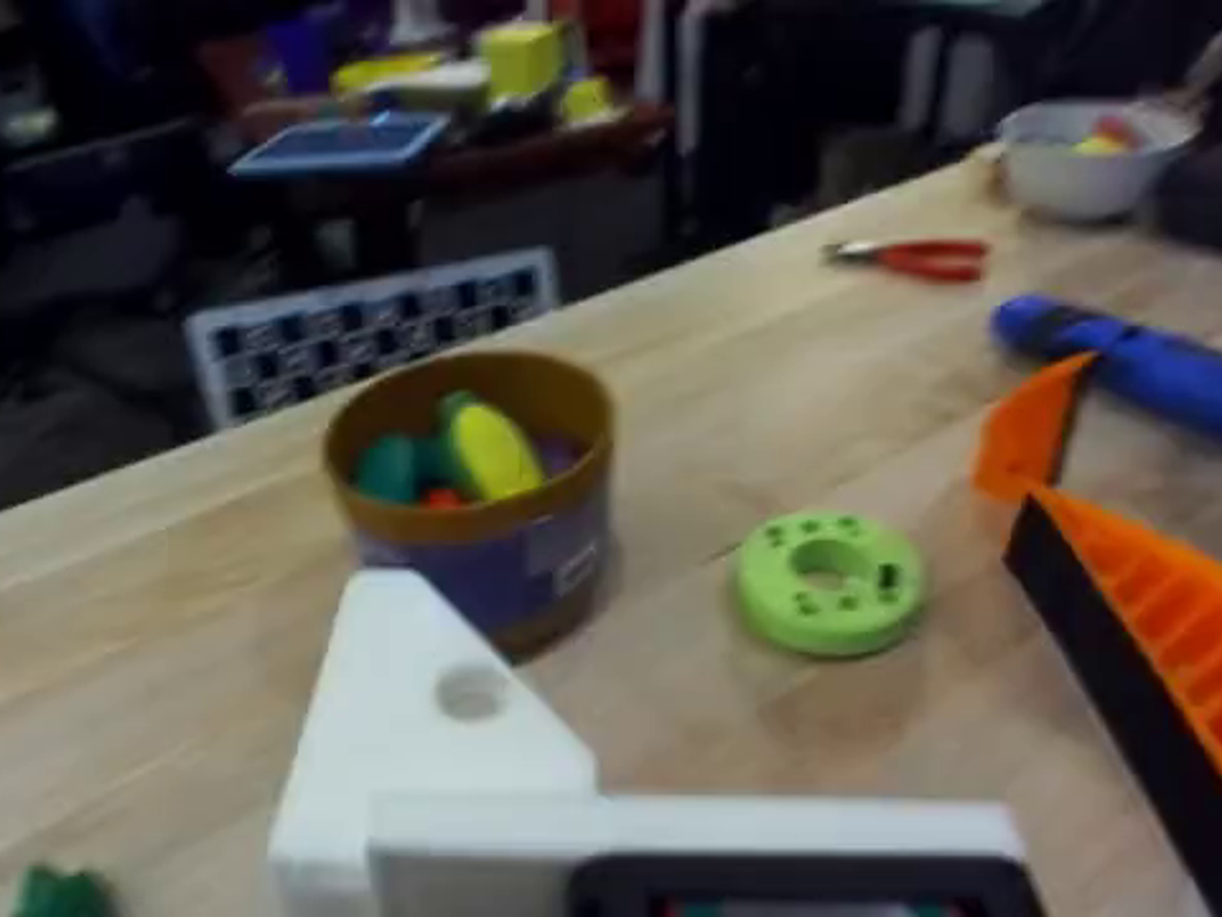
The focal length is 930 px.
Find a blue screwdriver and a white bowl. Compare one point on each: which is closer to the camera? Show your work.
Blue screwdriver: at (1167, 380), depth ≈ 54.7 cm
White bowl: at (1078, 154), depth ≈ 76.7 cm
Comparison: 54.7 < 76.7
Closer: blue screwdriver
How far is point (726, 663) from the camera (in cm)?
43.1
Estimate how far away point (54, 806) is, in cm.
39.4
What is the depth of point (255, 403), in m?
1.654
